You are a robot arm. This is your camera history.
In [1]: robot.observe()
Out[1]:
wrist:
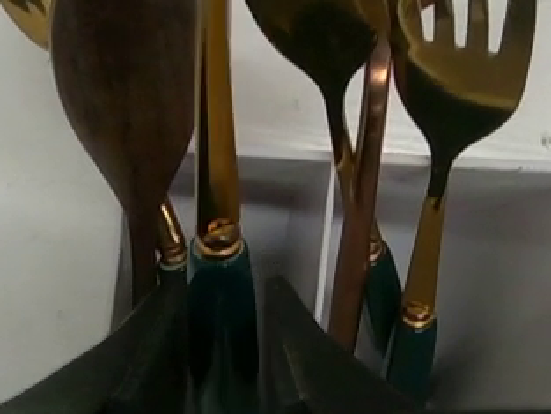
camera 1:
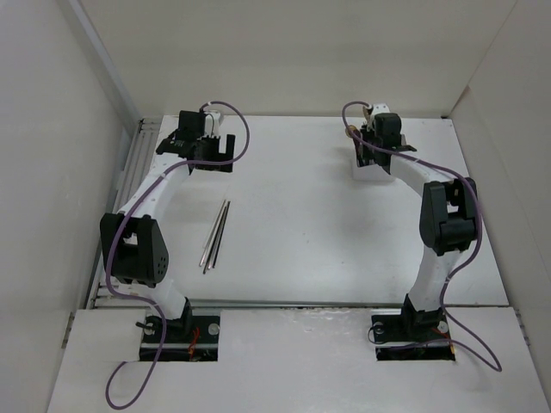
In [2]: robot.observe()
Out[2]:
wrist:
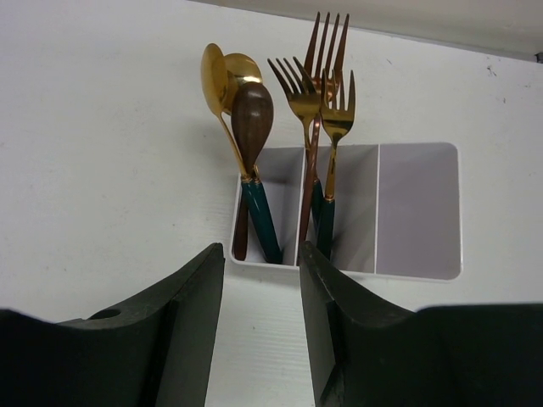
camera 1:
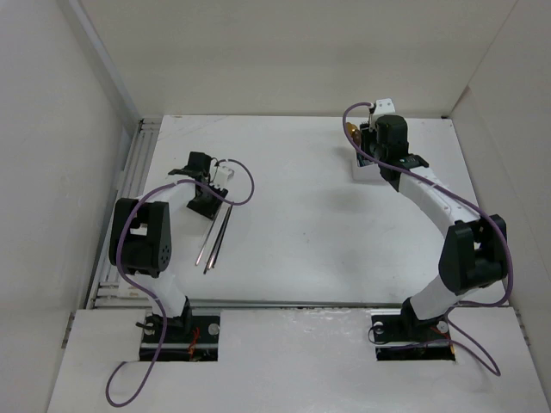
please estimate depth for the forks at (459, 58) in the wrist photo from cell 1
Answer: It's roughly 120 mm from the lens.
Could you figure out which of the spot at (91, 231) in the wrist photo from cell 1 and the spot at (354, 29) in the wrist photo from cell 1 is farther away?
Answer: The spot at (91, 231) in the wrist photo from cell 1 lies farther out.
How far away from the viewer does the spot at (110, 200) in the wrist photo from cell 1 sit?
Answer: 234 mm or so.
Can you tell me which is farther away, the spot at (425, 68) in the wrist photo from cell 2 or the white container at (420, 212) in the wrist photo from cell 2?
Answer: The spot at (425, 68) in the wrist photo from cell 2 is the more distant one.
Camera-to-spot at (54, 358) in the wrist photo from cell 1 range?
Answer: Estimated at 230 mm.
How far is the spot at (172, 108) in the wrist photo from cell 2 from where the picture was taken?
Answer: About 348 mm from the camera.
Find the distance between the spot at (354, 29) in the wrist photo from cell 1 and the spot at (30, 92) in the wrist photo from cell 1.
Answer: The distance is about 150 mm.
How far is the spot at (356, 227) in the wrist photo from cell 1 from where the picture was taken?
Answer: It's roughly 151 mm from the lens.
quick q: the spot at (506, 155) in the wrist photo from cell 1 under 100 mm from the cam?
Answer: No.
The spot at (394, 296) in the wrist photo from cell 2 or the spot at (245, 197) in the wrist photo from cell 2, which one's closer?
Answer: Should be the spot at (245, 197) in the wrist photo from cell 2.
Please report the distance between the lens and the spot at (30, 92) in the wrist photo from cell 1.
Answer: Maybe 234 mm.
